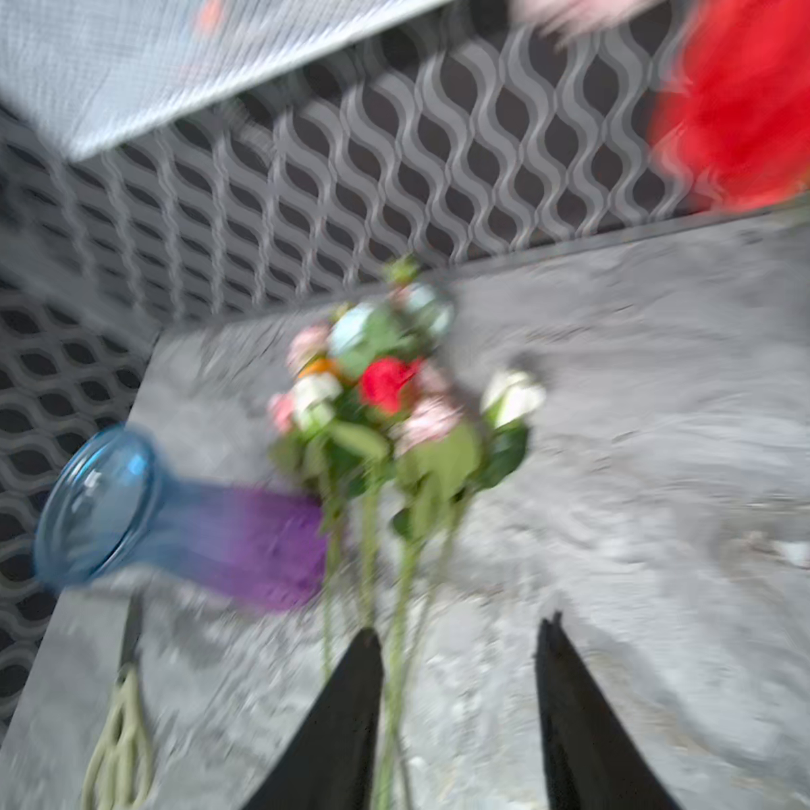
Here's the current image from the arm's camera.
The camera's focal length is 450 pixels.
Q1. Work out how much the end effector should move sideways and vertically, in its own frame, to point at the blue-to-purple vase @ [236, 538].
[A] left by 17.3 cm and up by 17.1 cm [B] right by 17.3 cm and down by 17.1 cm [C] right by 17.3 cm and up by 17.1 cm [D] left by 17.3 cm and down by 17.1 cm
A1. [D] left by 17.3 cm and down by 17.1 cm

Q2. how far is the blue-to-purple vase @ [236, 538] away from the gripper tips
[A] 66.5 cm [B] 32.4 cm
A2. [B] 32.4 cm

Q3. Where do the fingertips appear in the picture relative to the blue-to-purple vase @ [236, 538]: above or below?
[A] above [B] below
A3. [B] below

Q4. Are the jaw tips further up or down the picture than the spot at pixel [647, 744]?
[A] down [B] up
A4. [B] up

